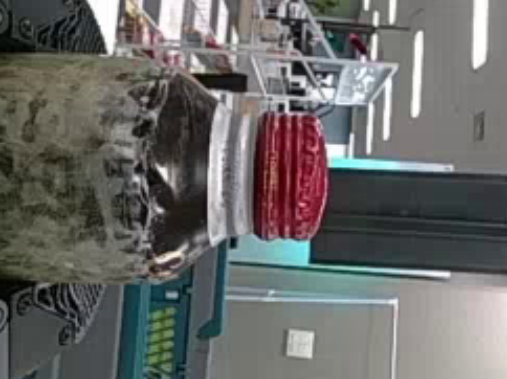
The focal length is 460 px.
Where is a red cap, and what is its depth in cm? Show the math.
Position in the image: (292, 147)
Edges: (291, 114), (291, 237)
Apparent span = 237 − 114 = 123 px
True span ≈ 3.9 cm
Depth = focal length × true span / apparent span = 460 × 3.9 / 123 = 14.6 cm
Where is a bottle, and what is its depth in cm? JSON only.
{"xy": [84, 172], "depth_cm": 11.6}
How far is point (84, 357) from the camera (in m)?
0.266
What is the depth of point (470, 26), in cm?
465.8
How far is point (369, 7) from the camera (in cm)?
725.1
